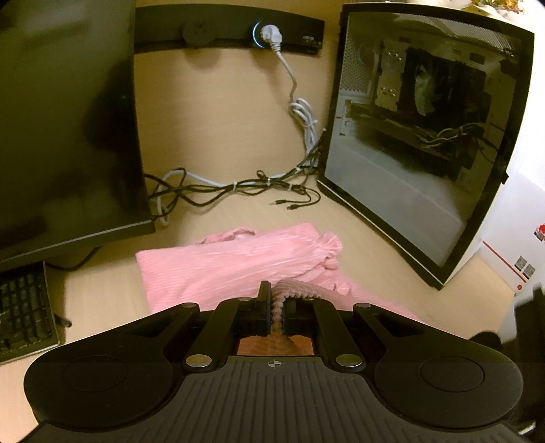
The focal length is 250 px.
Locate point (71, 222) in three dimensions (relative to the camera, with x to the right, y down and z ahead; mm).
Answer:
(-238, -5, 232)

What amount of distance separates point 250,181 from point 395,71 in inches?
15.06

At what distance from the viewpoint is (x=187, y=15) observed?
1.007 ft

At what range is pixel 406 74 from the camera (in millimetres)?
332

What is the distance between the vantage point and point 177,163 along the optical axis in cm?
48.0

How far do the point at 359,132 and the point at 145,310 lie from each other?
0.481 m

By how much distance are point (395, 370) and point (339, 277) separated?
0.317 meters

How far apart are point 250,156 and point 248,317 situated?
500 mm

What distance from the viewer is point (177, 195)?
43.1 centimetres

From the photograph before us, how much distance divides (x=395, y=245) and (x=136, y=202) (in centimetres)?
44.7

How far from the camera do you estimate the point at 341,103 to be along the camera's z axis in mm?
474

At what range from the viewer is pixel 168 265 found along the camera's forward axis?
11.81 inches

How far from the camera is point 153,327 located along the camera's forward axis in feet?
0.256

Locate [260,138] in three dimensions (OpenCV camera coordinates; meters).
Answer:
(-0.030, -0.196, 0.542)

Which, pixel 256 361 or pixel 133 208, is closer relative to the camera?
pixel 256 361

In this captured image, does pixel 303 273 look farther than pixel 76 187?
Yes

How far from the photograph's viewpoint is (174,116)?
42.7cm

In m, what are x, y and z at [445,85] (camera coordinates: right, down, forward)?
(0.271, -0.223, 0.287)

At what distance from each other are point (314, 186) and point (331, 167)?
0.072 meters

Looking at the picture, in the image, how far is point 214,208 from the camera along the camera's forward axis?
1.651ft

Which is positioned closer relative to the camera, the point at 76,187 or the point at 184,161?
the point at 76,187

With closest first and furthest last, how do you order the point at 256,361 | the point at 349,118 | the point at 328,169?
the point at 256,361 < the point at 349,118 < the point at 328,169

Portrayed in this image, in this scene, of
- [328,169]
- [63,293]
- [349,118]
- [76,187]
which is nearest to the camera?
[76,187]
